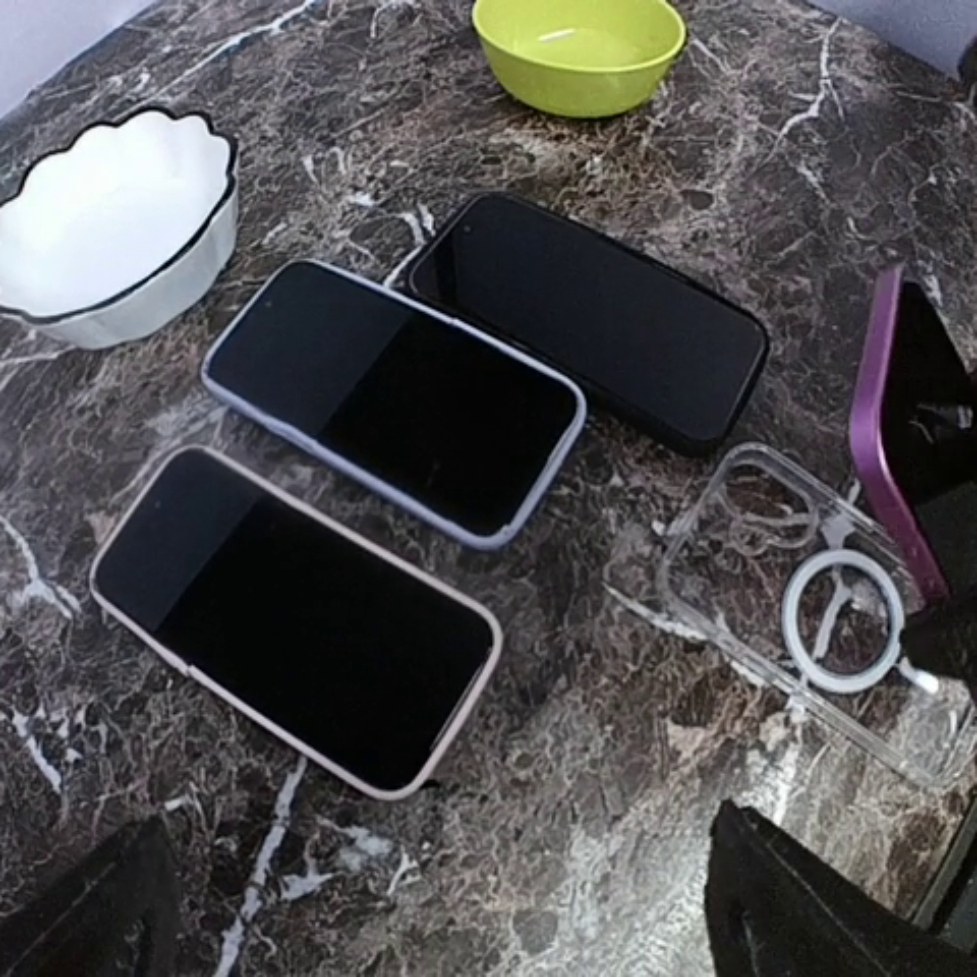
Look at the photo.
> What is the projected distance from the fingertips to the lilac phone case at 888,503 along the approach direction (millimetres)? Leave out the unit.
41
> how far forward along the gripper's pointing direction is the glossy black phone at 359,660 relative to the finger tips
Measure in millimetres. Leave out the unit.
127
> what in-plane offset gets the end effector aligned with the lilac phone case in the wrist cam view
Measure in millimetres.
right: 86, then up: 39
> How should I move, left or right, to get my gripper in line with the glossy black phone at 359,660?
left
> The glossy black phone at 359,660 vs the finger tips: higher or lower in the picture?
higher
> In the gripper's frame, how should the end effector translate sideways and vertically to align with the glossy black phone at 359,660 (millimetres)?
left: 26, then down: 60
